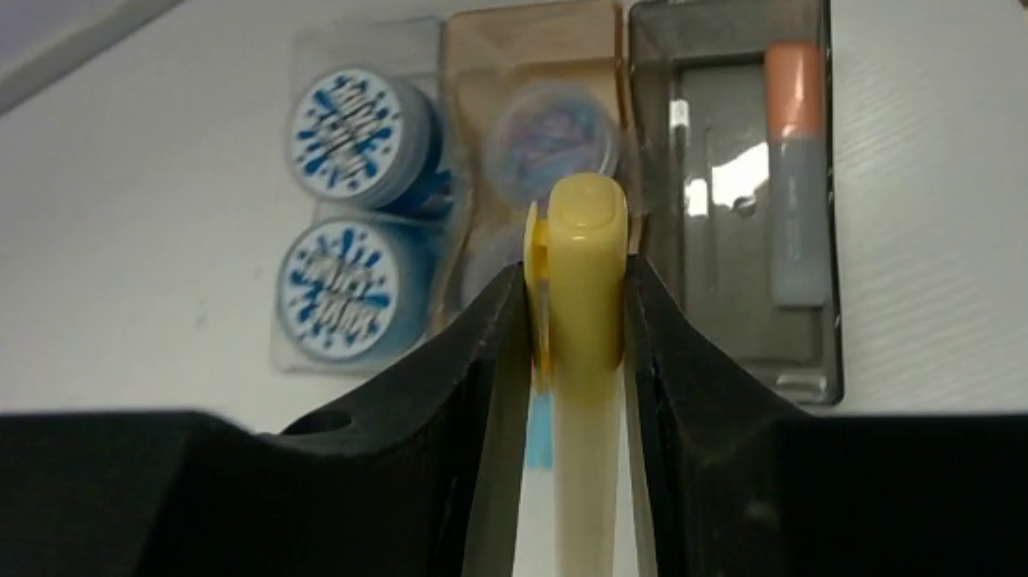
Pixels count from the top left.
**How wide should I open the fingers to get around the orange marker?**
0.9 inches

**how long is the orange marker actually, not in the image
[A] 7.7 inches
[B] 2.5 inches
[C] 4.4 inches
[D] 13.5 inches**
C

